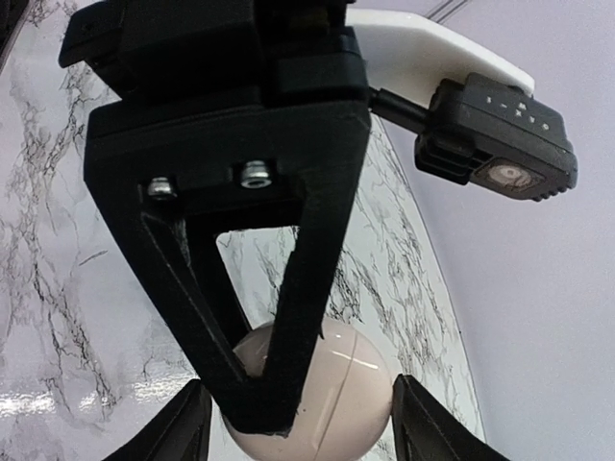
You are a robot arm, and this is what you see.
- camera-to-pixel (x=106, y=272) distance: 0.241 metres
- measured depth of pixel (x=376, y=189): 0.569 metres
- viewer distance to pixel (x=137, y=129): 0.062 metres
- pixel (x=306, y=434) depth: 0.079 metres
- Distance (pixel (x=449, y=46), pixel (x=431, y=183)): 0.635 metres
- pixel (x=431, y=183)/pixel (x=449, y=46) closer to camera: pixel (x=449, y=46)
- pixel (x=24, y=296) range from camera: 0.187 metres
